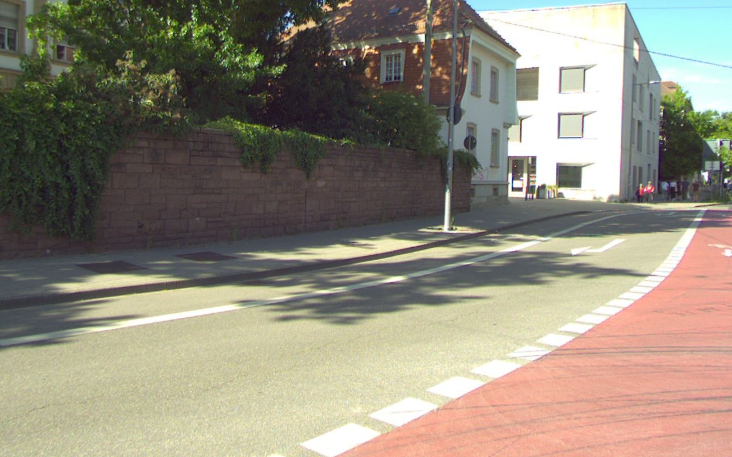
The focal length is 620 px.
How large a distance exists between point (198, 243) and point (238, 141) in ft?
8.05

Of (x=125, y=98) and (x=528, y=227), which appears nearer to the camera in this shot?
(x=125, y=98)

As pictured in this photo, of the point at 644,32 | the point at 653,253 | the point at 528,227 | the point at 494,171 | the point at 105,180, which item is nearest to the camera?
the point at 105,180

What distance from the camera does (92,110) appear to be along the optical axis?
1030cm

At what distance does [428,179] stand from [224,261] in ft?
44.9

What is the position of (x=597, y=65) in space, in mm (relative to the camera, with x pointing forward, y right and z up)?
(47415, 16488, 11440)

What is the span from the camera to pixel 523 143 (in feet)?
163

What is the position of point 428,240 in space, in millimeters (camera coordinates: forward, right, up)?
(15692, 1489, -266)

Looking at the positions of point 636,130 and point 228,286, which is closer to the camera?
point 228,286

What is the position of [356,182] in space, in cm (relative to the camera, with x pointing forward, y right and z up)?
(1833, -31, 130)

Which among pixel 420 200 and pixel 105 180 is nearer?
pixel 105 180

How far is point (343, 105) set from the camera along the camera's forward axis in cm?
1972

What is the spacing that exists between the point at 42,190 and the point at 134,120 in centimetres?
216

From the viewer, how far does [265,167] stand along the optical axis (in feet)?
46.9

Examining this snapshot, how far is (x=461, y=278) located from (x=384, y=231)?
6380 mm

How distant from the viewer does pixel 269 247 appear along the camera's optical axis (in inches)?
501

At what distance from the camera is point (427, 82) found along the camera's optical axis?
2582 cm

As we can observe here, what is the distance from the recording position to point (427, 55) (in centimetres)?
2576

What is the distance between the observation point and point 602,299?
29.1 feet

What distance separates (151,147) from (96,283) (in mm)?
4083

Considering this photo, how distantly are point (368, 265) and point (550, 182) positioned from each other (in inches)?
1407

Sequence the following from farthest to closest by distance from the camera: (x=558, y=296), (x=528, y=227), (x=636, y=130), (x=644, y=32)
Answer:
(x=644, y=32), (x=636, y=130), (x=528, y=227), (x=558, y=296)

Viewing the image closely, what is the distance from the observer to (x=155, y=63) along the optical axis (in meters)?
14.1
